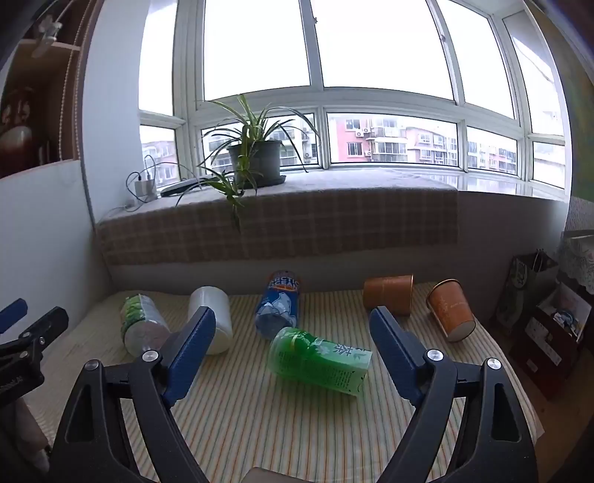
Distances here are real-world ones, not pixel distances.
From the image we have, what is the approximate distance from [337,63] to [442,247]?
106.1cm

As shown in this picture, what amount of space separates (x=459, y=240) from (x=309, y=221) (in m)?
0.354

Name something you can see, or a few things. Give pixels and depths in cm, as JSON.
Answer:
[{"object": "striped mat", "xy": [260, 420], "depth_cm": 20.0}, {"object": "blue bottle", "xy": [278, 302], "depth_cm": 31.4}]

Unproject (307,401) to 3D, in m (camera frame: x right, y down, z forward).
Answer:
(0.017, 0.178, 0.222)

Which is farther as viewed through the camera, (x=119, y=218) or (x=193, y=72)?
(x=193, y=72)

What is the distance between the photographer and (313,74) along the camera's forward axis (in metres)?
0.894

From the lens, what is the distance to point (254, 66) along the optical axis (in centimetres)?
89.1

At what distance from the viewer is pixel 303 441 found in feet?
0.566

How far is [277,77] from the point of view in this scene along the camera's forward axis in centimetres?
91.8

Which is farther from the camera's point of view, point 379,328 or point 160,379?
point 379,328

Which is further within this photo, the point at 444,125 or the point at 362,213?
the point at 444,125

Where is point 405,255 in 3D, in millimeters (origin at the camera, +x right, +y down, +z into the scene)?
(239, 16, 446)

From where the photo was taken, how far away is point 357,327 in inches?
13.15

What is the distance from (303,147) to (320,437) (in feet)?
3.779

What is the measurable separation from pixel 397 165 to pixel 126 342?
1.284 m

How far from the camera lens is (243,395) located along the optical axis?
233 millimetres

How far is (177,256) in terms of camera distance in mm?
471

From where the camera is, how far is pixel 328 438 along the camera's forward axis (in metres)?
0.173
